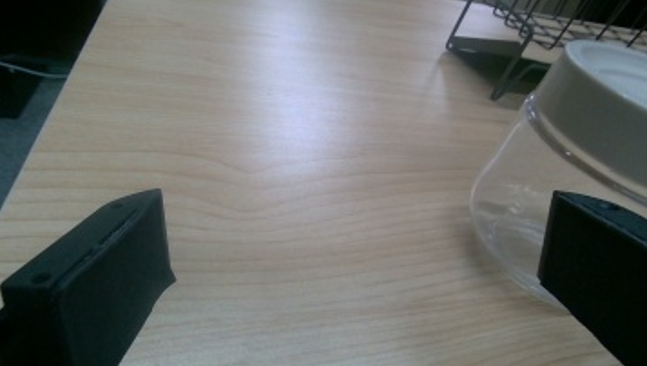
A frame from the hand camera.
Judging from the image, how far is point 73,151 from point 334,64 in cm? Format: JSON -> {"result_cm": 18.2}
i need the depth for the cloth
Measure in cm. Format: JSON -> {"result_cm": null}
Find the depth of point 115,11. Measure in cm. Format: JSON -> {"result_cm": 27.8}
What distance is the jar from the camera at in cm? Format: JSON -> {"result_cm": 11.8}
